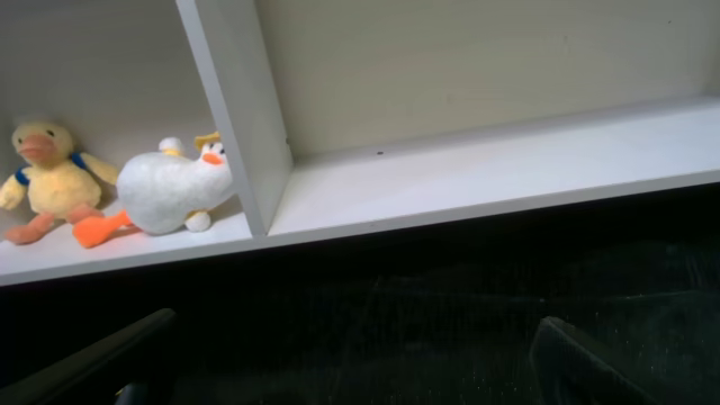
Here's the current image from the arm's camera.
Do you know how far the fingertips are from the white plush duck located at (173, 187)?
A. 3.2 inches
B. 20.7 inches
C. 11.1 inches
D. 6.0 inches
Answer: C.
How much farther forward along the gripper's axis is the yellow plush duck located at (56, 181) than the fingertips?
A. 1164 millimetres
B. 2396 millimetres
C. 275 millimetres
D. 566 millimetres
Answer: C.
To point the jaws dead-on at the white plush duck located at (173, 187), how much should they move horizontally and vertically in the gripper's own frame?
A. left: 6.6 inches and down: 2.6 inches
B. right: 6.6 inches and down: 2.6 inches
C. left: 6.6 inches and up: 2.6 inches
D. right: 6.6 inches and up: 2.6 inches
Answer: A.
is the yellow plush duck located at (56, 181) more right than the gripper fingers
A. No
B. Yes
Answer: A.
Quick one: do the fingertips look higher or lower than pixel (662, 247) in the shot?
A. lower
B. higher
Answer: A.
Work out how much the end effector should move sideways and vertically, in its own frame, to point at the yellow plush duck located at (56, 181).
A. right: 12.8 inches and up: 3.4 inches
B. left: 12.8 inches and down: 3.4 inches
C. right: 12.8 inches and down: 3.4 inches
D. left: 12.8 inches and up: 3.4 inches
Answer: B.
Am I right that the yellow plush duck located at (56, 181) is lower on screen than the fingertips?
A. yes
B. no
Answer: B.
